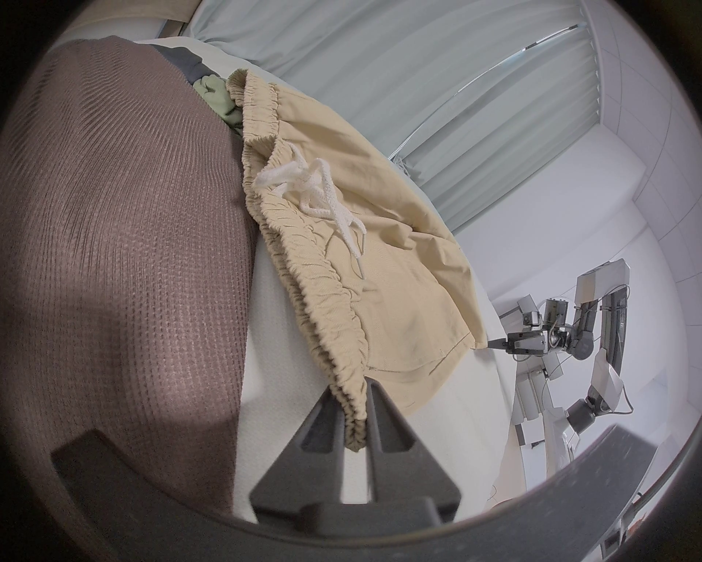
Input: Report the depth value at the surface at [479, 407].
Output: 21.2cm
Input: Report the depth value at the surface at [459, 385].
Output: 20.5cm
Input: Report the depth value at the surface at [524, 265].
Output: 154.2cm
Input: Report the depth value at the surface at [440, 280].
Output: 29.0cm
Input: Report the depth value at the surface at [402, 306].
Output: 18.0cm
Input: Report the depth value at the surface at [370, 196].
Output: 17.8cm
